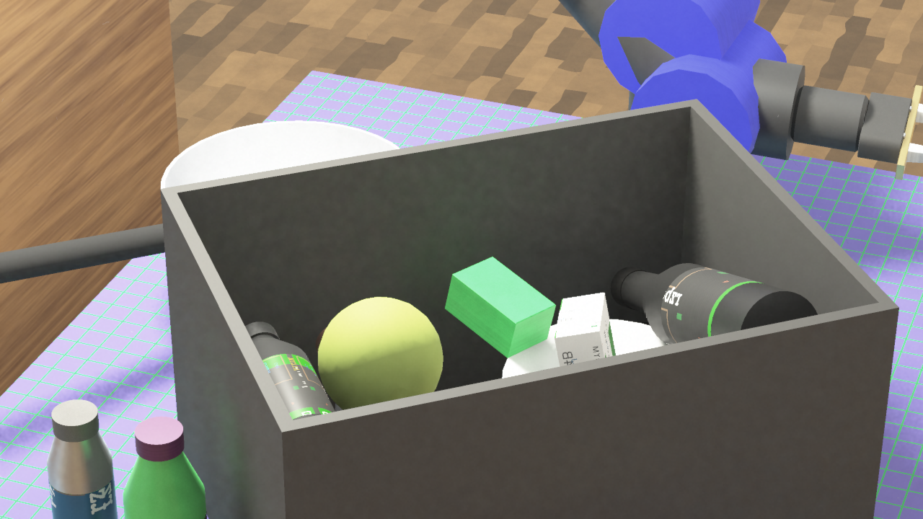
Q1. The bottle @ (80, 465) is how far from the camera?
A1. approx. 149 cm

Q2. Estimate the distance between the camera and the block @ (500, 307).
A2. approx. 157 cm

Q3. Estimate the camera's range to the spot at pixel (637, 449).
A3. approx. 141 cm

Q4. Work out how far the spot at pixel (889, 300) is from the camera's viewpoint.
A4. approx. 143 cm

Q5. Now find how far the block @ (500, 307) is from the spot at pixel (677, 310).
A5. approx. 12 cm

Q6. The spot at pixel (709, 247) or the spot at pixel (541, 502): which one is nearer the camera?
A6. the spot at pixel (541, 502)

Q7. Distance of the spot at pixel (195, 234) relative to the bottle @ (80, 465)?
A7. approx. 17 cm

